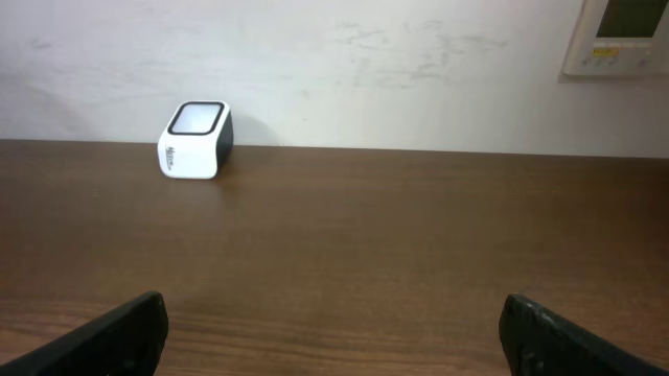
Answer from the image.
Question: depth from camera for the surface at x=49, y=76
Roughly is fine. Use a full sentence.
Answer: In this image, the depth of the surface at x=49, y=76 is roughly 24 in.

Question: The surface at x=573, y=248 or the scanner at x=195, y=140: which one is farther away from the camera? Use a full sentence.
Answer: Of the surface at x=573, y=248 and the scanner at x=195, y=140, the camera is farther from the scanner at x=195, y=140.

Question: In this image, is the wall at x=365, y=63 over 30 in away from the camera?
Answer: No

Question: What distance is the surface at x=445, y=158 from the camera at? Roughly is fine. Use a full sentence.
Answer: The distance from the camera to the surface at x=445, y=158 is 24 in.

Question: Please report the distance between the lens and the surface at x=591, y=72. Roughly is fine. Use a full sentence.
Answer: The surface at x=591, y=72 sits 21 in from the camera.

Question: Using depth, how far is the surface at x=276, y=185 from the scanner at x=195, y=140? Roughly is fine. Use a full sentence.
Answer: The distance of the surface at x=276, y=185 from the scanner at x=195, y=140 is about 5 in.

